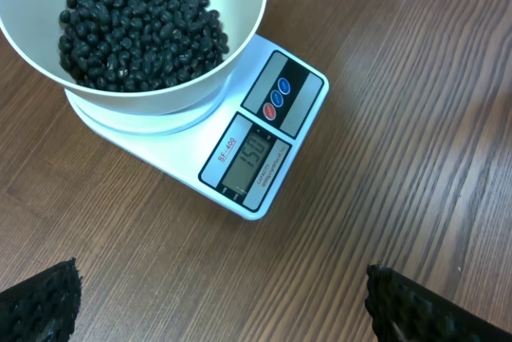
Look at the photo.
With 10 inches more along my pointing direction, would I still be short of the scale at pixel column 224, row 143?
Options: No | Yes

No

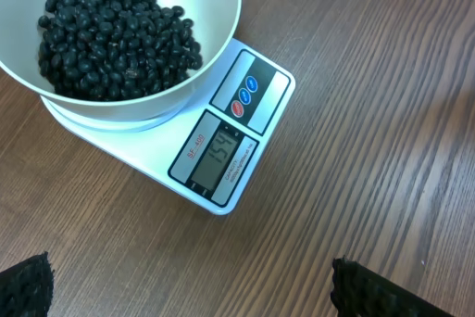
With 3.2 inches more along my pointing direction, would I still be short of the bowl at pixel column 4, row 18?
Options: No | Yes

Yes

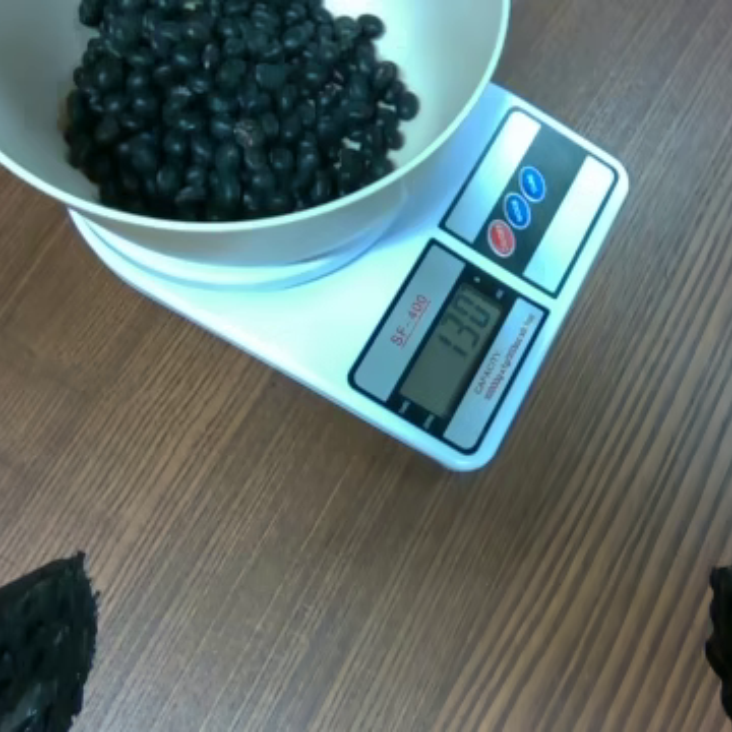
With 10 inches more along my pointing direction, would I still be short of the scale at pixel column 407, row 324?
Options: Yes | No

No

